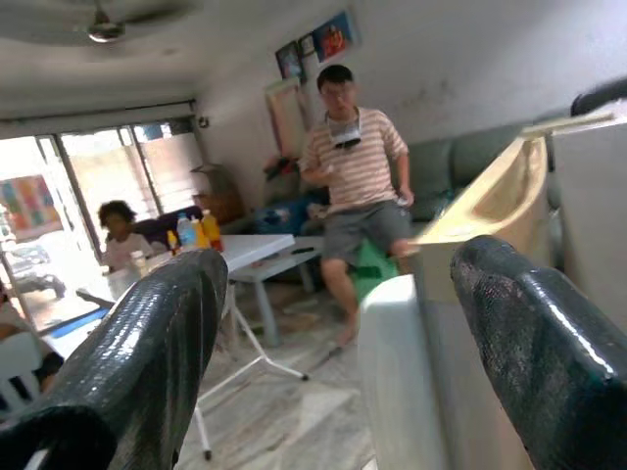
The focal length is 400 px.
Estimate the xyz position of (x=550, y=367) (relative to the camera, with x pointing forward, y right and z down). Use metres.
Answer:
(0.064, 0.038, 0.022)

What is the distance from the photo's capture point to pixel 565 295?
7.0 centimetres

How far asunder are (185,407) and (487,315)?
0.206 ft

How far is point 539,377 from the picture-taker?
6.6 cm

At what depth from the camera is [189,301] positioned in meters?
0.074

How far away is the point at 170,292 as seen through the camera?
7.2cm

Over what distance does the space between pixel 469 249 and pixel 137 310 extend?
75mm

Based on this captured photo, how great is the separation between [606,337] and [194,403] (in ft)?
0.244

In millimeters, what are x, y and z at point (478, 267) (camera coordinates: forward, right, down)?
(88, 37, 8)

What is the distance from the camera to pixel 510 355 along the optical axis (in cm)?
7.4

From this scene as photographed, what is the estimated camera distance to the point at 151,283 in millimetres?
73

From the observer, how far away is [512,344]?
0.074 meters

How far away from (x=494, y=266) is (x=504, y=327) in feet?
0.042

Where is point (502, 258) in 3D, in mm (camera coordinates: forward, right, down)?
(83, 40, 6)

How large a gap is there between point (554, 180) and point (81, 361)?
61.2cm

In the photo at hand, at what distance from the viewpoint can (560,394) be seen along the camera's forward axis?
0.061 m

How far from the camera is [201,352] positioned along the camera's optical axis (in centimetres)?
8.3
